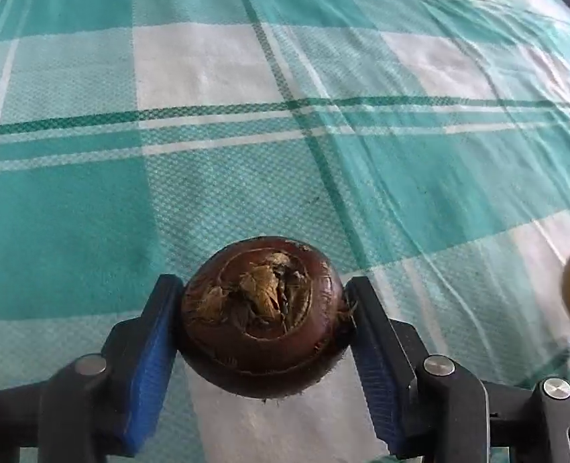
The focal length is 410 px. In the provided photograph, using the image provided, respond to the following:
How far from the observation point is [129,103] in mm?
187

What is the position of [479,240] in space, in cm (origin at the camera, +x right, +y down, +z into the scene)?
(10.0, 0.7, 19.8)

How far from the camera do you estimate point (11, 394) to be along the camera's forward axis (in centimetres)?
7.0

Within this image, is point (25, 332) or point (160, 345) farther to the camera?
point (25, 332)

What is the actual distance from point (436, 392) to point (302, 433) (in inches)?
2.90

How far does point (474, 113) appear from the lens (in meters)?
0.254

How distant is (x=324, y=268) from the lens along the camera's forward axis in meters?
0.113

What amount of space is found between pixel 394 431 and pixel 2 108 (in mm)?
213

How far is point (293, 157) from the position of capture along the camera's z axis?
193 mm

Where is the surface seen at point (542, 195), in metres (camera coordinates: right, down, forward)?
(0.168, -0.018, 0.232)

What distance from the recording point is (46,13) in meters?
0.207

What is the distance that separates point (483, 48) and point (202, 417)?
0.350 m

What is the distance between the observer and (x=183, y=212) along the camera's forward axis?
0.165 meters

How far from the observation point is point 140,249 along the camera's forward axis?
15.3 cm

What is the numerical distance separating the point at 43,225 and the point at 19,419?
0.102 meters

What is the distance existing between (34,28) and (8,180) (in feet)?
0.389

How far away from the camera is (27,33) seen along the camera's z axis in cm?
19.5

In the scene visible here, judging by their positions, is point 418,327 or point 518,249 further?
point 518,249

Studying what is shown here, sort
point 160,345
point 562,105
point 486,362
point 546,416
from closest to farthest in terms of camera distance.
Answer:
point 546,416 → point 160,345 → point 486,362 → point 562,105

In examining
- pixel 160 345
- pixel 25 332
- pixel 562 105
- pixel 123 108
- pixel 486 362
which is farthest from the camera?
pixel 562 105

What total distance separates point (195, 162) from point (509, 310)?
166 millimetres

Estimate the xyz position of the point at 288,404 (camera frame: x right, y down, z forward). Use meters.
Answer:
(0.002, 0.062, 0.138)

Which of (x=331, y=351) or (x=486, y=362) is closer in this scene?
(x=331, y=351)
